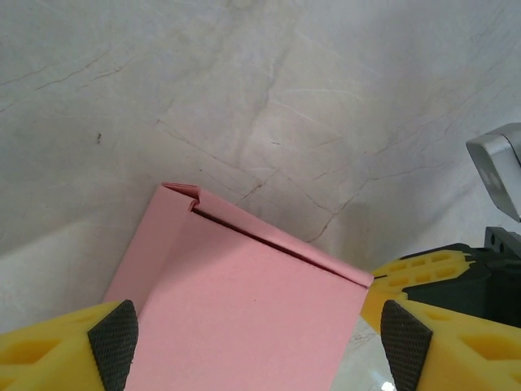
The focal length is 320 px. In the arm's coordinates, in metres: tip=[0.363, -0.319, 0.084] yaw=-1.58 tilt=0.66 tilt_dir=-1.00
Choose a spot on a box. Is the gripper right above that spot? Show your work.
Box: at (244, 314)
Where the gripper would land: (222, 291)
Offset right in the image ≈ 0.008 m
Offset up in the image ≈ -0.011 m
Image right, in the arm's axes = (cos(yaw), sin(yaw)) = (cos(-1.58), sin(-1.58)) = (-0.009, -1.000)
Image up, in the arm's axes = (-sin(yaw), cos(yaw)) = (1.000, -0.009)
Move = offset right * image right + offset up * image up = 0.008 * (-0.009, -1.000) + (-0.011) * (1.000, -0.009) = (-0.011, -0.008) m
New position = tip + move = (0.363, -0.319) + (-0.011, -0.008) = (0.352, -0.327) m
Length of the move = sqrt((-0.011)^2 + (-0.008)^2) = 0.014 m
Lined up (within 0.02 m)? 0.014 < 0.02, so yes
